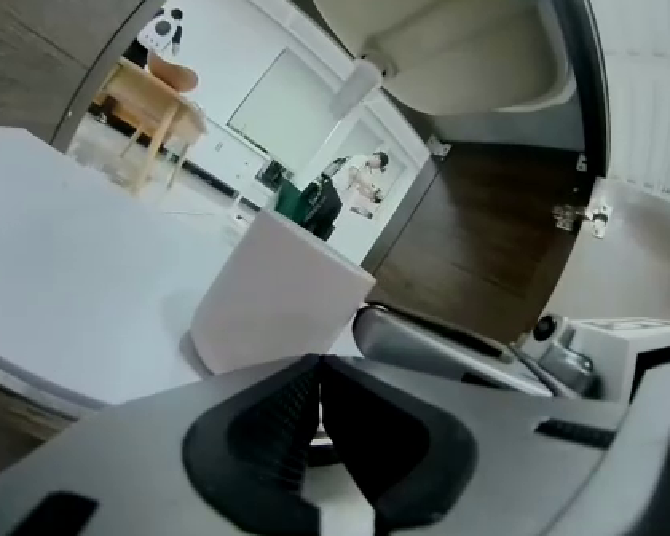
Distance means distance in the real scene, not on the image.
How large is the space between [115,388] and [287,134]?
4.219 metres

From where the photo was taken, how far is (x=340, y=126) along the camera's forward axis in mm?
3886

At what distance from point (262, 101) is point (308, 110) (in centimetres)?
81.3

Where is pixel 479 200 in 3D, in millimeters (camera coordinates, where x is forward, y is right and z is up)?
(509, 338, 150)

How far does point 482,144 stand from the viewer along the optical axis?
21.46 inches

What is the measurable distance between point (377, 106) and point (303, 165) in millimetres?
1680

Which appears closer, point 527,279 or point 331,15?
point 331,15

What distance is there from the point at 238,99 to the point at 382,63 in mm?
3745

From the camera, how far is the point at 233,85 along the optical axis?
277.1 centimetres

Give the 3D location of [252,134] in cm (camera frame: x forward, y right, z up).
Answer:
(330.0, -127.3, 208.9)

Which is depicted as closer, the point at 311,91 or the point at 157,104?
the point at 157,104

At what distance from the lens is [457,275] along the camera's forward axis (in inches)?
19.45

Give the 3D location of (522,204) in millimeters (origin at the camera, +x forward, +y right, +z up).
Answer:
(430, 392, 120)

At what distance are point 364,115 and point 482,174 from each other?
4321mm

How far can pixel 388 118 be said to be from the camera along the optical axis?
387.0 cm

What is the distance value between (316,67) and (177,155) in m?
2.623

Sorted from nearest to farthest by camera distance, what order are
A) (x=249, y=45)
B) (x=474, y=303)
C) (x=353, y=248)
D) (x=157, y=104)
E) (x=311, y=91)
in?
(x=474, y=303)
(x=157, y=104)
(x=353, y=248)
(x=249, y=45)
(x=311, y=91)

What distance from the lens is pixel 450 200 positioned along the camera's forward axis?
56.7cm

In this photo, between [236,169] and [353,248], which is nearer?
[353,248]

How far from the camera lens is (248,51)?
2.611m

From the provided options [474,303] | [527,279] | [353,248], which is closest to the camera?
[527,279]

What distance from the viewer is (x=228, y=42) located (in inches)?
94.70

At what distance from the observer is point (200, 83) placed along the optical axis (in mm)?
2519
